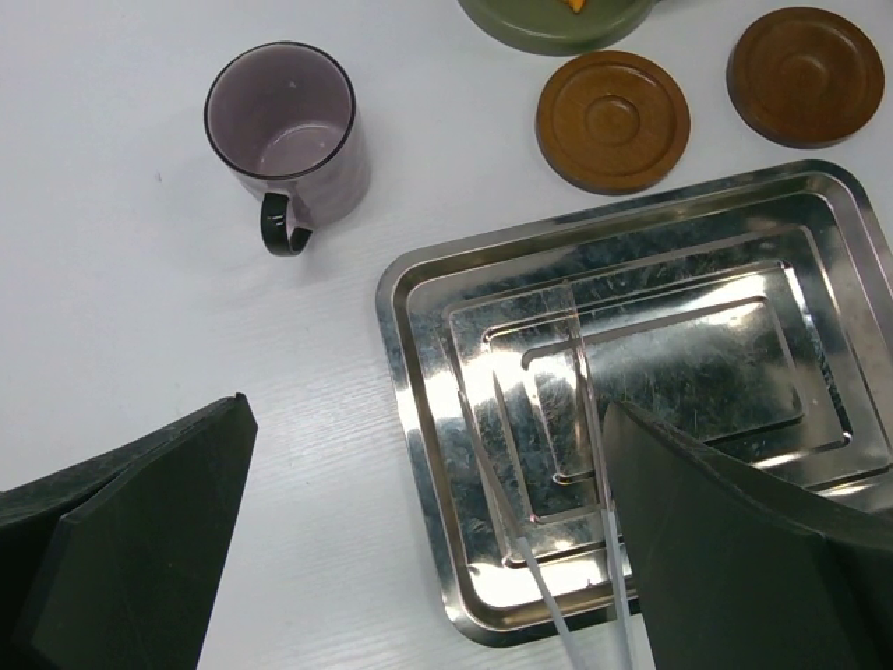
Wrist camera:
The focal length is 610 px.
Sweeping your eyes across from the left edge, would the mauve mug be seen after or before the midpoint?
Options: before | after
before

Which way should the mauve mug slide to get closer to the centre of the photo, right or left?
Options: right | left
right

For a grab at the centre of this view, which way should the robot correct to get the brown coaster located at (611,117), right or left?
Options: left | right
right

